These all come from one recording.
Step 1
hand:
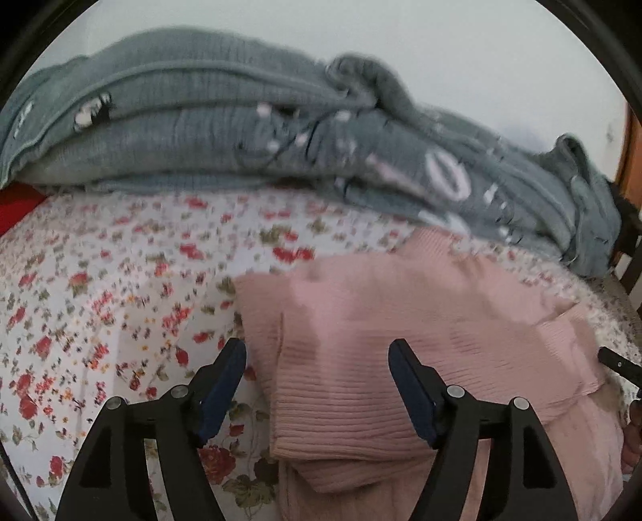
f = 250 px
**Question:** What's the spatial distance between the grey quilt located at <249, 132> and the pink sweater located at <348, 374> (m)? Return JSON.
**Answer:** {"result_m": 0.279}

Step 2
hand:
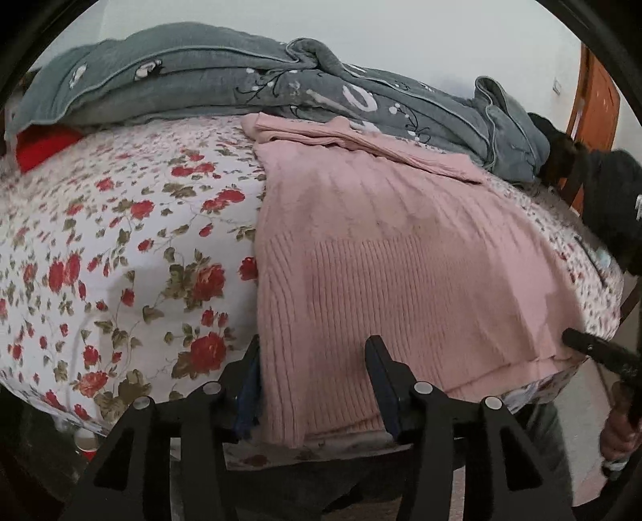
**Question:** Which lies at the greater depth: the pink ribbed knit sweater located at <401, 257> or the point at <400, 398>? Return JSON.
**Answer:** {"result": "pink ribbed knit sweater located at <401, 257>"}

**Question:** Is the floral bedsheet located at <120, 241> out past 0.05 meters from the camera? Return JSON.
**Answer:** {"result": true}

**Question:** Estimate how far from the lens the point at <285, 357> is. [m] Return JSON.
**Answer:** {"result_m": 0.093}

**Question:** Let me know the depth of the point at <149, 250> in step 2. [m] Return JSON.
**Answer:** {"result_m": 0.123}

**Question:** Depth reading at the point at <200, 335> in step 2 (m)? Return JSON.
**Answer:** {"result_m": 0.113}

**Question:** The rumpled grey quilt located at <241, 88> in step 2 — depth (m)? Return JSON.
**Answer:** {"result_m": 0.410}

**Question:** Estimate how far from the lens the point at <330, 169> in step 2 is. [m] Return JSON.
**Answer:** {"result_m": 0.197}

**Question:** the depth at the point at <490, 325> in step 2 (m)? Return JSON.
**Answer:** {"result_m": 0.136}

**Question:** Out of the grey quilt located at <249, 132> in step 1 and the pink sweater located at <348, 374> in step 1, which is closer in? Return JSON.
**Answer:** {"result": "pink sweater"}

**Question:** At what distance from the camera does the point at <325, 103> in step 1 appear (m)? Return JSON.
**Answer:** {"result_m": 0.267}

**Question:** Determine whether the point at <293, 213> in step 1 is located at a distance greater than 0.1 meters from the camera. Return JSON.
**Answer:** {"result": true}

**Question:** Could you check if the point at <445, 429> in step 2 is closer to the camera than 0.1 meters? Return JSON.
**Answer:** {"result": true}

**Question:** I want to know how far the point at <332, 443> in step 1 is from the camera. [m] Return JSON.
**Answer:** {"result_m": 0.082}

